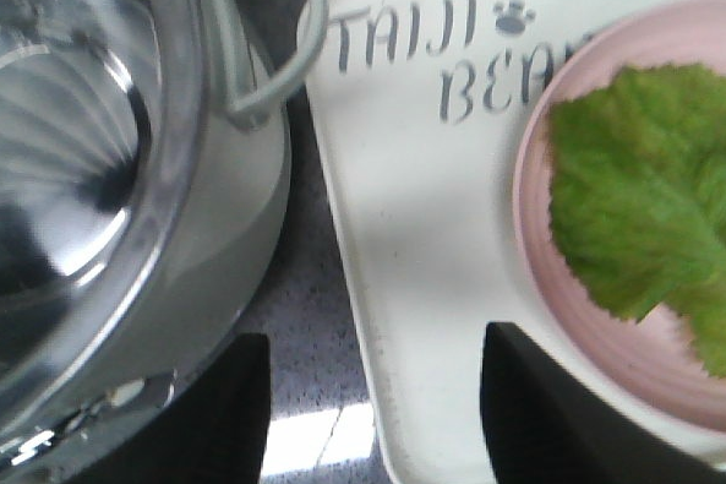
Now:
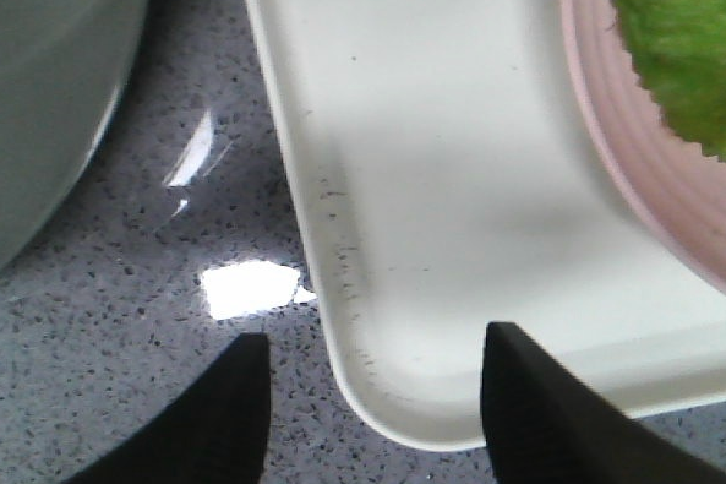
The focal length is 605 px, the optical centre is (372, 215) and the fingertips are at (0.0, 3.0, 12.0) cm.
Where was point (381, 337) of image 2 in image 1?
[414, 437]
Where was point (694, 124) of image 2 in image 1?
[606, 299]
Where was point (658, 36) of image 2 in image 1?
[579, 246]
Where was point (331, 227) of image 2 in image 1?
[381, 359]
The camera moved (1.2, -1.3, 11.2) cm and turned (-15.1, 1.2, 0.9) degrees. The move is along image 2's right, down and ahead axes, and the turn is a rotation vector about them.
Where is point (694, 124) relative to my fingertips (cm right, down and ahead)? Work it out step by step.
In image 1: (606, 299)
Lens distortion: small
Corrected for the turn = (606, 299) rotated by (15.1, -1.2, -0.9) degrees = (591, 135)
Disparity in x = 591 − 694 = -103 px
Pixels from centre = 591 − 372 = 219 px
Depth = (focal length × move right − pixels from centre × move ahead) / disparity = (605 × 1.2 − 219 × 11.2) / (-103) = (726 − 2452.8) / (-103) = -1726.8 / (-103) = 16.8 cm
Right of the camera = (x − centre x) × depth / focal length = (694 − 372) × 16.8 / 605 = 8.9 cm
Down from the camera = (y − centre y) × depth / focal length = (124 − 215) × 16.8 / 605 = -2.5 cm
From the fingertips = (right, down, depth) − fingertips = (8.9, -2.5, 16.8) − (0.0, 3.0, 12.0) = (8.9, -5.5, 4.8) cm
Would the fingertips close on that exact spot? no
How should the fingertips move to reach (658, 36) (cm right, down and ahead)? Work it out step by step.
In image 1: (579, 246)
Lens distortion: small
Corrected for the turn = (579, 246) rotated by (15.1, -1.2, -0.9) degrees = (569, 82)
Disparity in x = 569 − 658 = -89 px
Pixels from centre = 569 − 372 = 197 px
Depth = (focal length × move right − pixels from centre × move ahead) / disparity = (605 × 1.2 − 197 × 11.2) / (-89) = (726 − 2206.4) / (-89) = -1480.4 / (-89) = 16.6 cm
Right of the camera = (x − centre x) × depth / focal length = (658 − 372) × 16.6 / 605 = 7.8 cm
Down from the camera = (y − centre y) × depth / focal length = (36 − 215) × 16.6 / 605 = -4.9 cm
From the fingertips = (right, down, depth) − fingertips = (7.8, -4.9, 16.6) − (0.0, 3.0, 12.0) = (7.8, -7.9, 4.6) cm
Would the fingertips close on that exact spot? no
